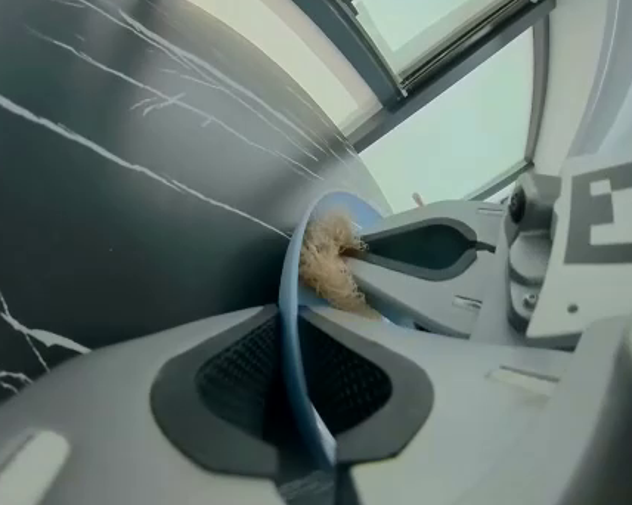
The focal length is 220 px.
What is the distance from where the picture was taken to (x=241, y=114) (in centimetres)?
17.8

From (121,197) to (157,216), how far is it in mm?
19

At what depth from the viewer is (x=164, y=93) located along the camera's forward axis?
0.111 m

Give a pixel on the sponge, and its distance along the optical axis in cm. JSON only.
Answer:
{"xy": [328, 260], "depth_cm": 13.6}

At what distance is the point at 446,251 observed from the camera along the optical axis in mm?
138

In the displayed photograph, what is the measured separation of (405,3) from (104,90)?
919 mm

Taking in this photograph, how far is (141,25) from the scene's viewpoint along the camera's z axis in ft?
0.329

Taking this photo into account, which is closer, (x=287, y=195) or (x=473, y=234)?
(x=473, y=234)

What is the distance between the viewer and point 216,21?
22.5 centimetres

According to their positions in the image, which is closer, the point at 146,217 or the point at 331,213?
the point at 146,217

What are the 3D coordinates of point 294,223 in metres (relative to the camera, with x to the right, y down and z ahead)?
(-0.017, -0.023, 0.179)

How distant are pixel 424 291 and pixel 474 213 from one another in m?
0.061

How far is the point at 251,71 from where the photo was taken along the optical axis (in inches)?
9.42

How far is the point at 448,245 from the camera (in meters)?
0.136

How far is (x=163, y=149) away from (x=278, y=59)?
0.715 metres

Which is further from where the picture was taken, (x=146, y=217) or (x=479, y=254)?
(x=479, y=254)

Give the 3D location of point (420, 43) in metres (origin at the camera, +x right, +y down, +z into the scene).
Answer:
(0.436, -0.759, 0.587)

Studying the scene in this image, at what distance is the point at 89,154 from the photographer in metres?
0.066
